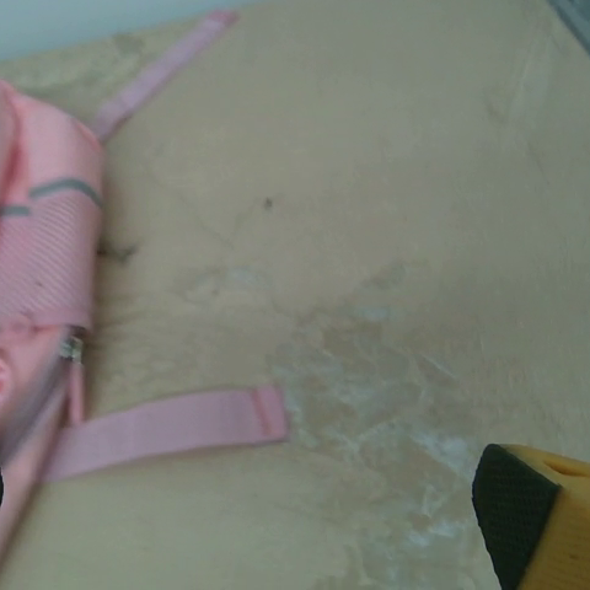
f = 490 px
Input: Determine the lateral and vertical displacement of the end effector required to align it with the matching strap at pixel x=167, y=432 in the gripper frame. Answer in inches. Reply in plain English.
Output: The alignment correction needed for the matching strap at pixel x=167, y=432 in the gripper frame is 1.3 inches left and 3.6 inches down.
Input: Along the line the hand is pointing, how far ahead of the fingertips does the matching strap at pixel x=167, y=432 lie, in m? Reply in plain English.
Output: In the pointing direction, the distance still to close between the jaws and the matching strap at pixel x=167, y=432 is 0.108 meters.
